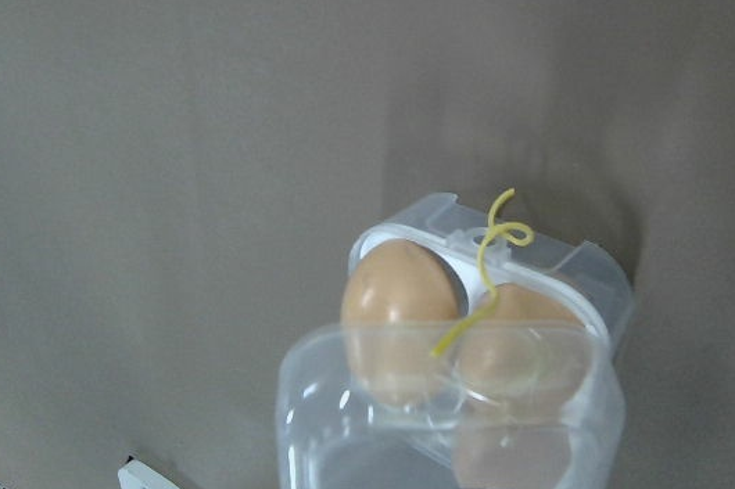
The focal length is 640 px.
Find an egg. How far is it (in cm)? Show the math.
Location: (398, 291)
Edges: (378, 401), (416, 244)
Size in pixels = √((416 - 378)² + (401 - 244)²) = 162 px
Real size ≈ 5.5 cm
Depth = focal length × real size / size in pixels = 640 × 5.5 / 162 = 21.7 cm
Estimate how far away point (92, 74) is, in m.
0.37
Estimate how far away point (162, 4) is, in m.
0.31
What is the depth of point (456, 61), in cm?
23.2
